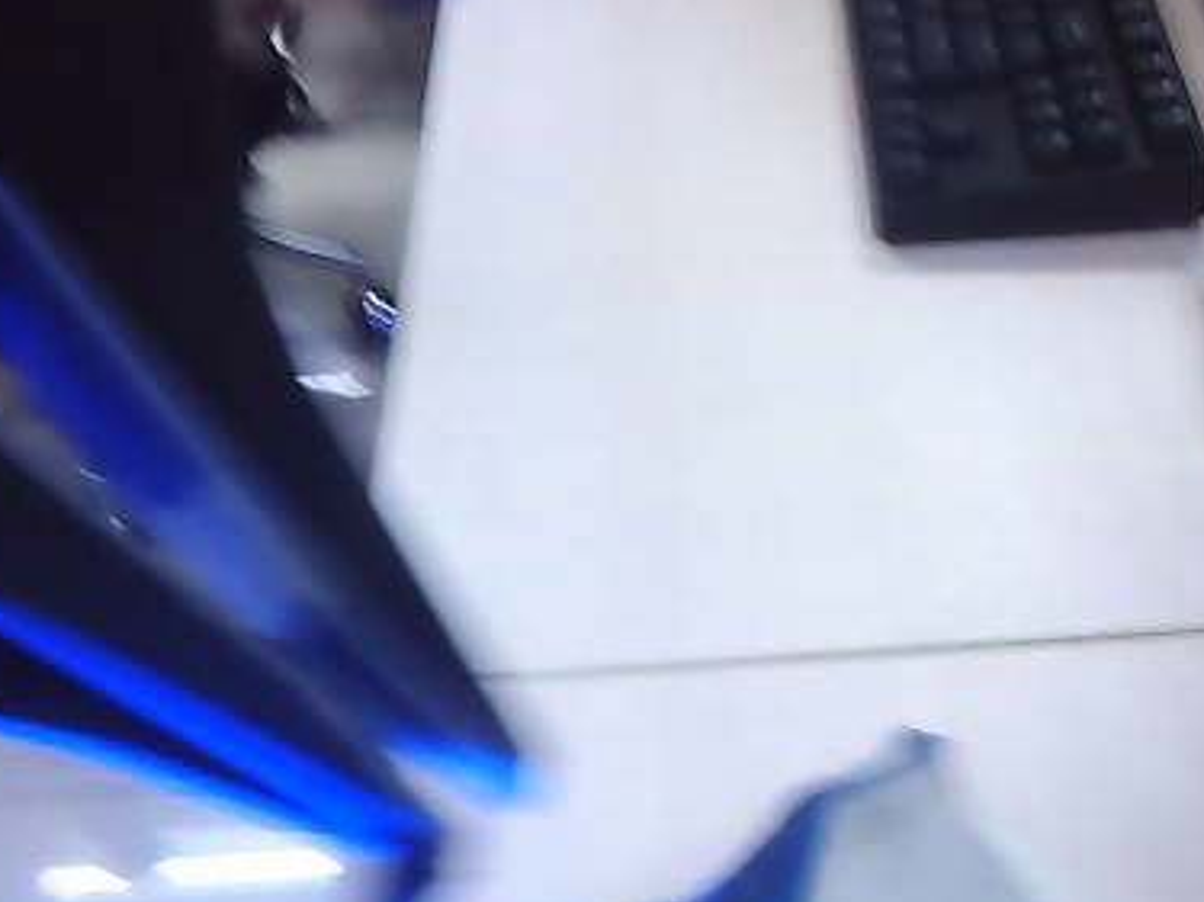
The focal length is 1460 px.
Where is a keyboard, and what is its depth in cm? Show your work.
Pixel: (1025, 107)
Endpoints: (853, 40), (1155, 0)
Size in pixels = sqrt((1155 - 853)**2 + (40 - 0)**2) = 305 px
Physical size ~ 13.3 cm
Distance from the camera = focal length * physical size / size in pixels = 1460 * 13.3 / 305 = 63.7 cm
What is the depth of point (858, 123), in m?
0.661
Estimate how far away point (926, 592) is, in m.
0.494
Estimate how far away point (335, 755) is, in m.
0.113
